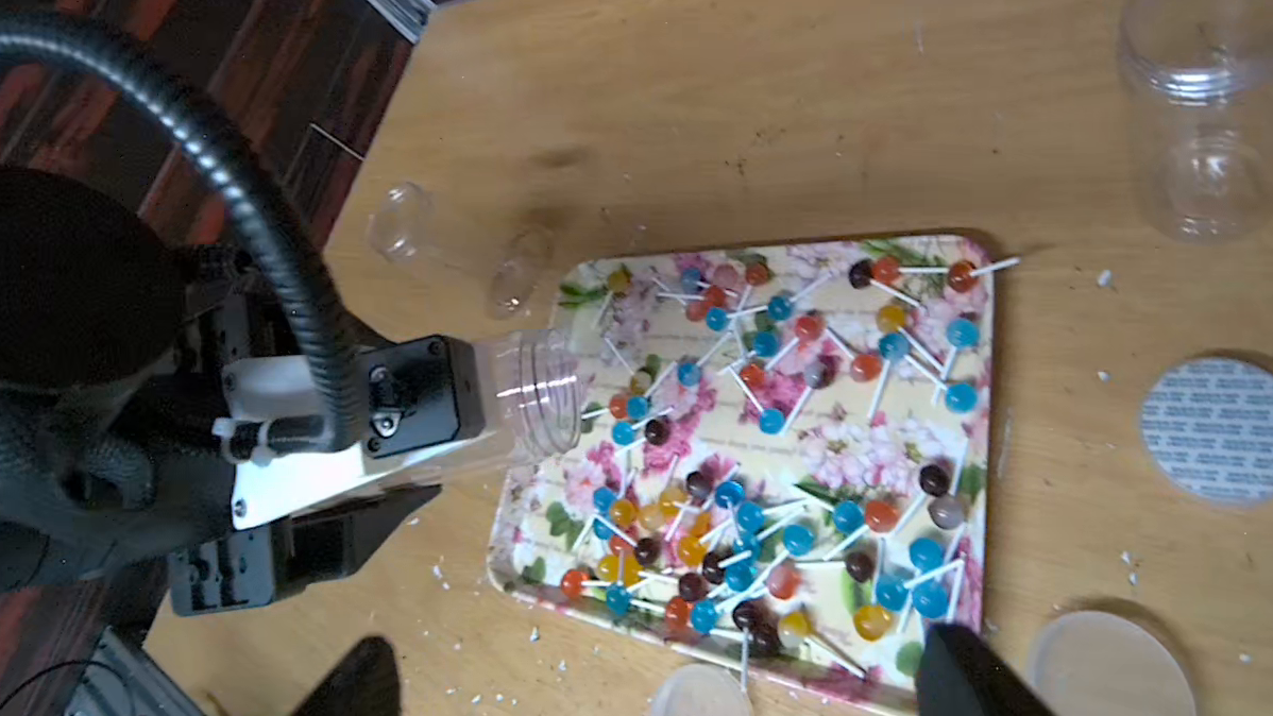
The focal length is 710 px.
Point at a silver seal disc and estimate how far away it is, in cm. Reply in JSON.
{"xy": [1227, 428], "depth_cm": 27.9}
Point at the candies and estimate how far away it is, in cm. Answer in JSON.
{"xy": [731, 494], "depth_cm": 38.3}
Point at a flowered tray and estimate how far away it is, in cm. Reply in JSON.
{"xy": [974, 404], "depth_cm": 33.9}
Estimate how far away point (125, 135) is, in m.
0.716
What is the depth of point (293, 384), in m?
0.232
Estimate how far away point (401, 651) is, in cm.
48.7
